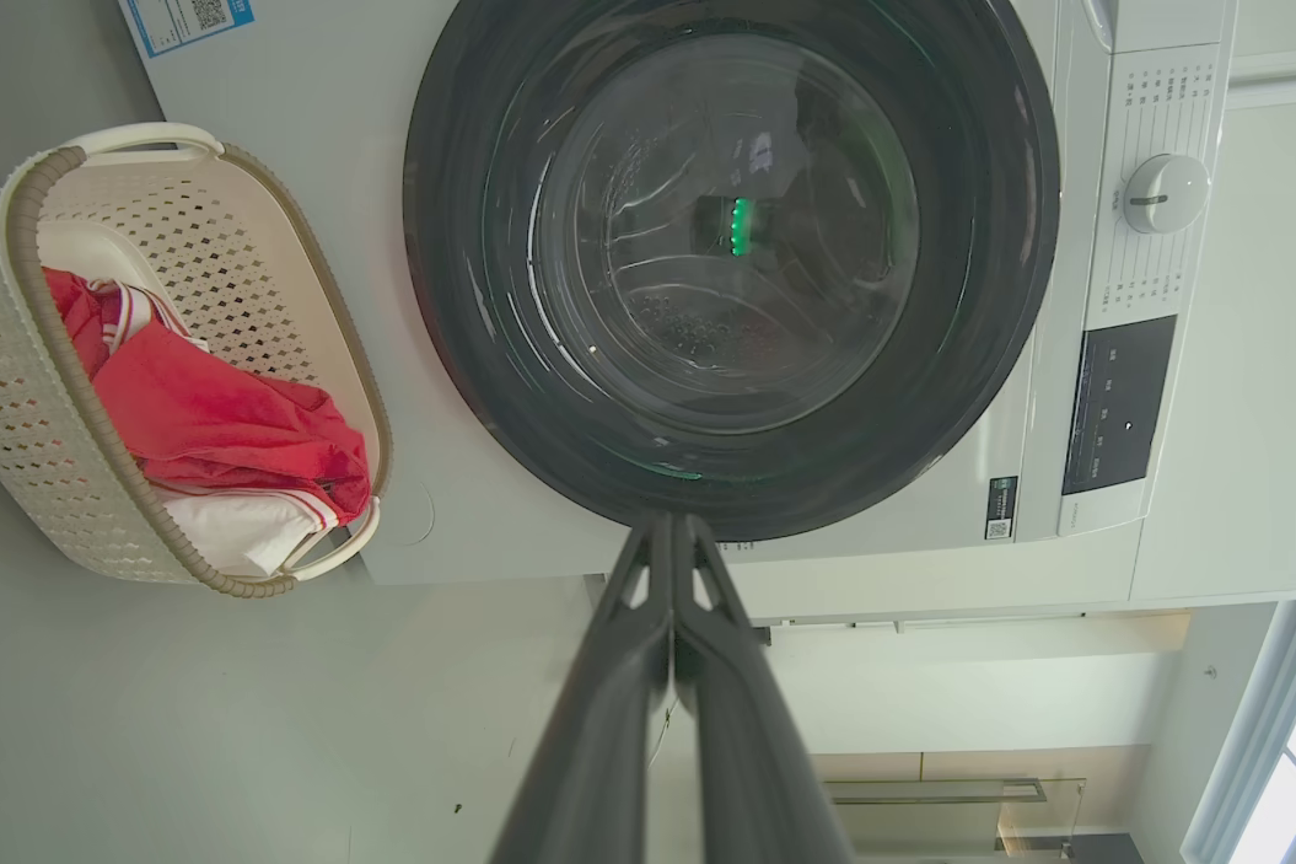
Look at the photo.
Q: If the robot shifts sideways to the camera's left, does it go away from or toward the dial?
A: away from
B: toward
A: A: away from
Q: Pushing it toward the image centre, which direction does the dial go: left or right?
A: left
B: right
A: A: left
